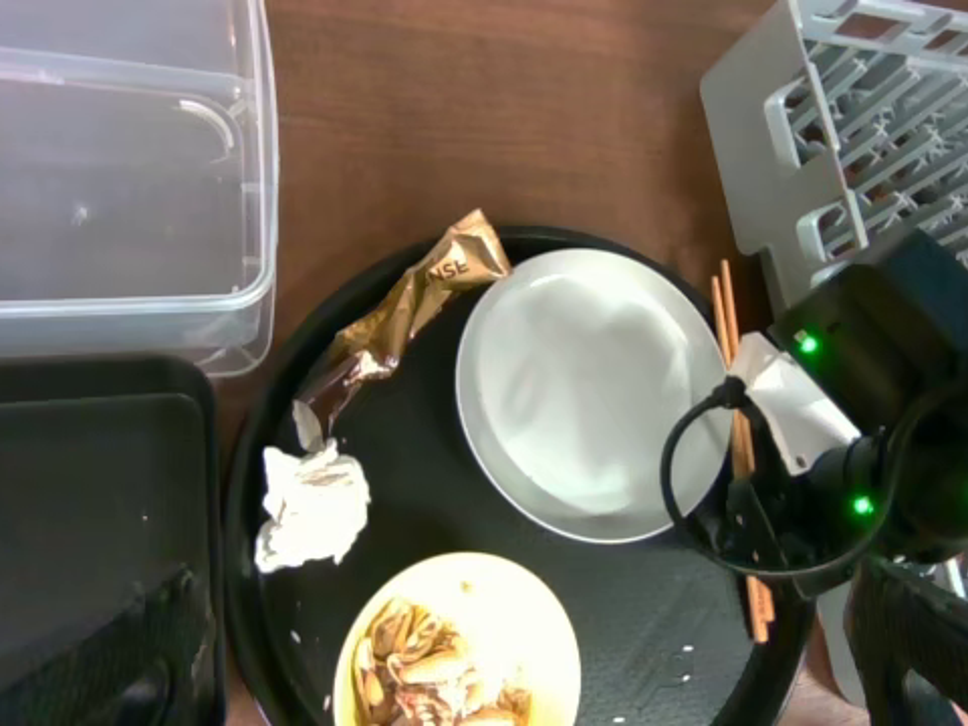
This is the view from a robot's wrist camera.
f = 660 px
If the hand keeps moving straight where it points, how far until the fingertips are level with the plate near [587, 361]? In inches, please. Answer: 12.5
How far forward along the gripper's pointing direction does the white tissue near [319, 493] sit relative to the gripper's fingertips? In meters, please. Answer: 0.194
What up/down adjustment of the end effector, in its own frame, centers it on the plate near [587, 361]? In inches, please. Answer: 4.6 down
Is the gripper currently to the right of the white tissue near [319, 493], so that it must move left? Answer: yes
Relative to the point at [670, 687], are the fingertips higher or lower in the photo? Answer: higher
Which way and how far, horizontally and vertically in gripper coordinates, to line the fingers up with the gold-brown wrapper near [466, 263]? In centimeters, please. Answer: 3.9 left / 4.5 down
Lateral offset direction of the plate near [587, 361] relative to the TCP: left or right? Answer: right
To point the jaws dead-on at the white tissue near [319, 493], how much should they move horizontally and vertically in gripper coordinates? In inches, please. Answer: 4.2 left / 5.1 down
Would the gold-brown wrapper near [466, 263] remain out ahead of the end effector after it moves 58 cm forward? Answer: no
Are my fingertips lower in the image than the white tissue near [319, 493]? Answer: yes
